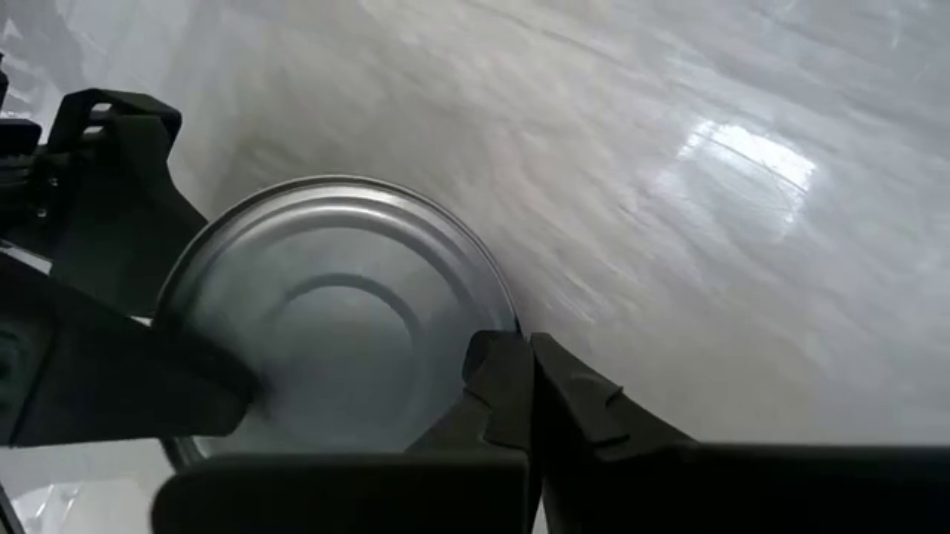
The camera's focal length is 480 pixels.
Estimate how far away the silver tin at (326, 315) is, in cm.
11.9
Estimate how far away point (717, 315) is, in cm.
10.9
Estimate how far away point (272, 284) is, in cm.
11.4
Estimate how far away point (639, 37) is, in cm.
11.8
